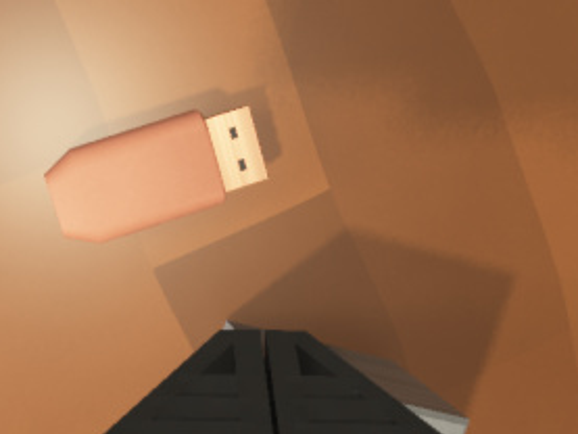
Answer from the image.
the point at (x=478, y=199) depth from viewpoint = 8 inches
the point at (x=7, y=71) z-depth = 7 inches
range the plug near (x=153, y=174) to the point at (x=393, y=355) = 3 inches
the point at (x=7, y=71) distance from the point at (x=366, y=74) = 3 inches
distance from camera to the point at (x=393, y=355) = 8 inches
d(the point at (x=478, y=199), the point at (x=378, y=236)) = 1 inch
